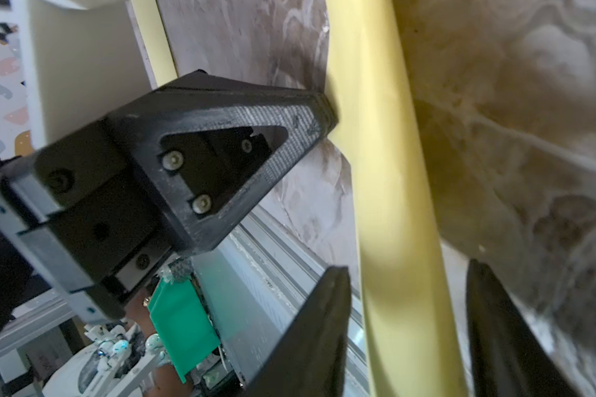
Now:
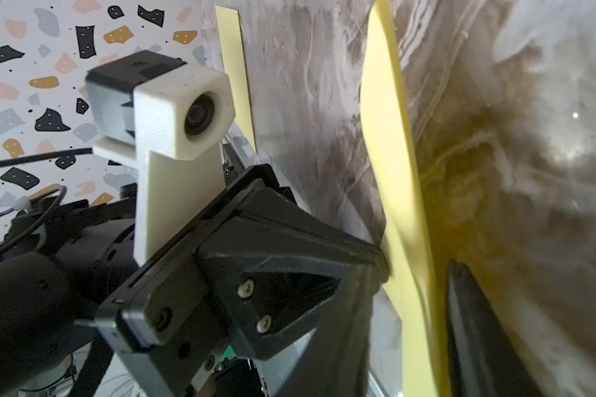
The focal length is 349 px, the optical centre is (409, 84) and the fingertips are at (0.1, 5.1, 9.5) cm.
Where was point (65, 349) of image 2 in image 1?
out of view
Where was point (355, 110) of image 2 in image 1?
out of view
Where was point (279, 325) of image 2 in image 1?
[221, 204]
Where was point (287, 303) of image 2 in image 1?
[229, 186]
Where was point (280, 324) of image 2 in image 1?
[221, 203]
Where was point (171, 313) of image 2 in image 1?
[72, 177]
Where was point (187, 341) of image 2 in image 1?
[104, 223]
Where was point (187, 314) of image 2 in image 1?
[97, 183]
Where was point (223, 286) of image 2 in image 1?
[143, 156]
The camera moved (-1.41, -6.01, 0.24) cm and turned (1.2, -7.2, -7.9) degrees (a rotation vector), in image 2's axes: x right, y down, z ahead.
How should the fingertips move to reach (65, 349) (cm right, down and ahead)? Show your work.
In image 1: out of view, so can't triangulate
Estimated depth ≈ 17.0 cm
Right of the camera ≈ -16.8 cm
Down from the camera ≈ 12.1 cm
From the fingertips = (right, down, depth) - fingertips = (-16.8, 12.1, 17.0) - (0.1, 5.1, 9.5) = (-16.9, 7.0, 7.5) cm
Would the fingertips close on that exact spot? no
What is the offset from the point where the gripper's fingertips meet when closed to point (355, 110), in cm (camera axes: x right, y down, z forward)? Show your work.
In image 1: out of view, so can't triangulate
Estimated depth ≈ 16.8 cm
Right of the camera = (x - centre x) · depth / focal length = (355 - 409) · 16.8 / 349 = -2.6 cm
Down from the camera = (y - centre y) · depth / focal length = (110 - 84) · 16.8 / 349 = 1.3 cm
From the fingertips = (right, down, depth) - fingertips = (-2.6, 1.3, 16.8) - (0.1, 5.1, 9.5) = (-2.7, -3.8, 7.3) cm
Would the fingertips close on that exact spot? no
